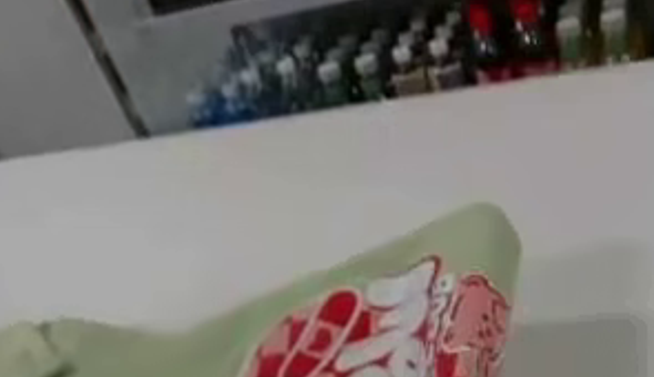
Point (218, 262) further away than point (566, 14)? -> No.
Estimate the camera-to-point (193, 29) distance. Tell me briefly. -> Roughly 140.6 centimetres.
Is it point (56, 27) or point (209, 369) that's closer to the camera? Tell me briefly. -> That would be point (209, 369).
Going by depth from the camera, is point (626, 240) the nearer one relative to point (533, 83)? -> Yes.
